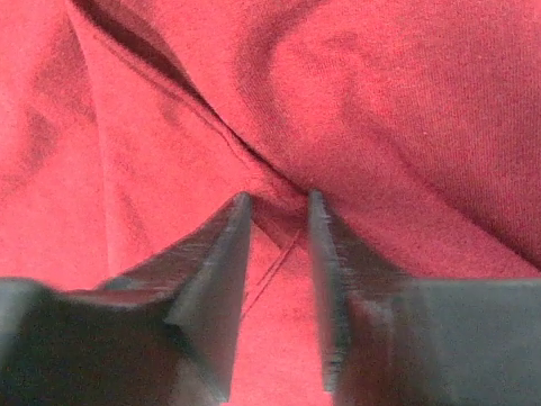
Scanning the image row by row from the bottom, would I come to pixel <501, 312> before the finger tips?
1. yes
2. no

1

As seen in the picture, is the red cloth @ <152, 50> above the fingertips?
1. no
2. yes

2

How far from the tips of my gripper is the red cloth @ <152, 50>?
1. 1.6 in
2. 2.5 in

2

